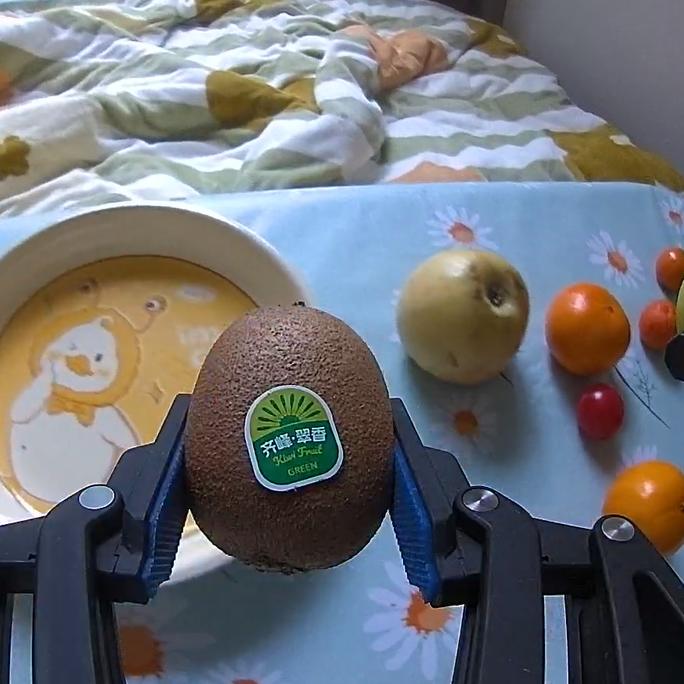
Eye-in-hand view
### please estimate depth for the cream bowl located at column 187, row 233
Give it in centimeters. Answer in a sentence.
The cream bowl located at column 187, row 233 appears at a camera distance of 26.1 centimeters.

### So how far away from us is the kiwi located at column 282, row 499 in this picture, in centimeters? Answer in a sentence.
In camera coordinates, the kiwi located at column 282, row 499 has a depth of 8.4 centimeters.

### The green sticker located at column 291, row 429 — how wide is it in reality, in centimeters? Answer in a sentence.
The width across the green sticker located at column 291, row 429 works out to 1.7 centimeters.

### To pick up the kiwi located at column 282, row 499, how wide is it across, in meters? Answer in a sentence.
The true width of the kiwi located at column 282, row 499 is 0.044 meters.

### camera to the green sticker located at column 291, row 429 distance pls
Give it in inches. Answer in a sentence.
From the viewpoint of this photo, the green sticker located at column 291, row 429 is 3.5 inches away.

